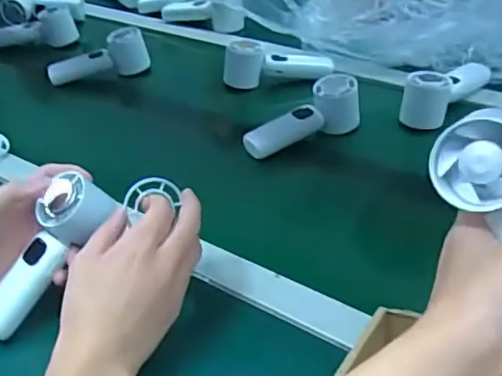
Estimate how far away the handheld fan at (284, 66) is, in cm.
84.3
